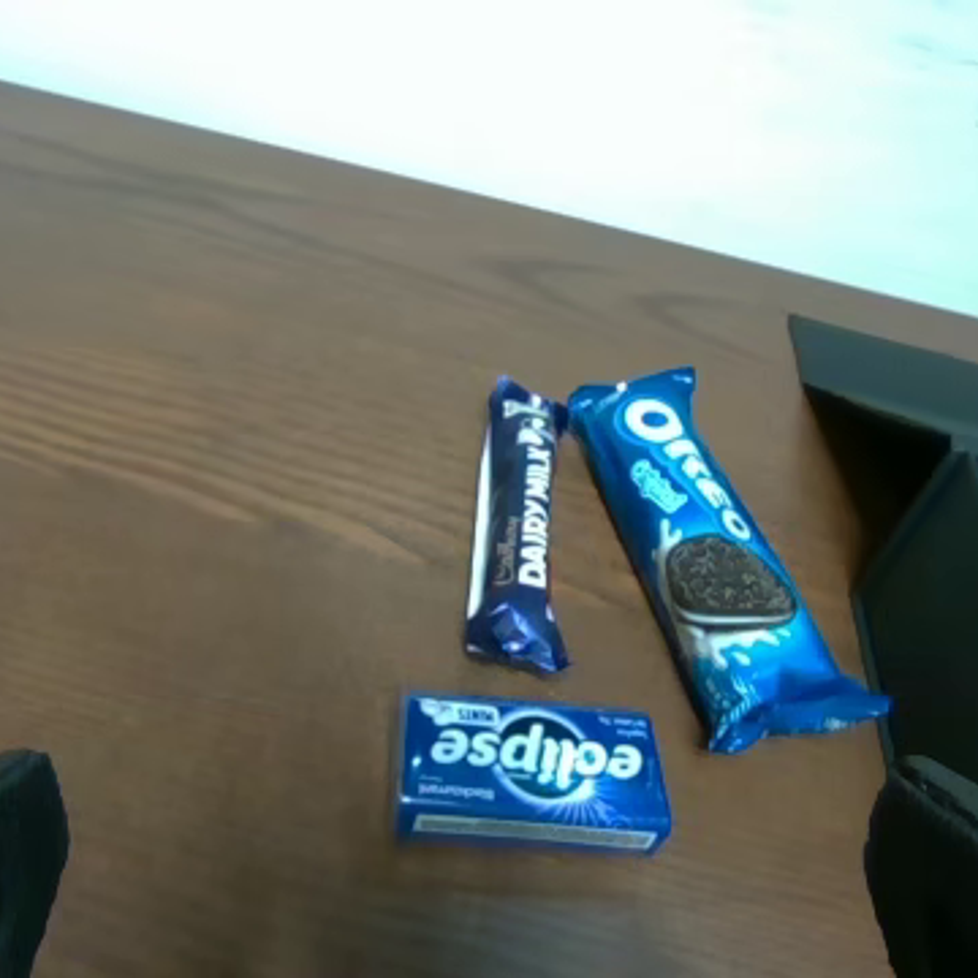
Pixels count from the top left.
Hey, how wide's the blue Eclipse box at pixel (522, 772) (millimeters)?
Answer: roughly 39mm
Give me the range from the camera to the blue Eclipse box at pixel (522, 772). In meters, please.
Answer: roughly 0.245m
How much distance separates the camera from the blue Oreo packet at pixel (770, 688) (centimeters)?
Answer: roughly 27.0cm
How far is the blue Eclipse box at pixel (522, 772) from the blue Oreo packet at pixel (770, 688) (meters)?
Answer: roughly 0.084m
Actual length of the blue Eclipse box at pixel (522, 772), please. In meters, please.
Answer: roughly 0.076m
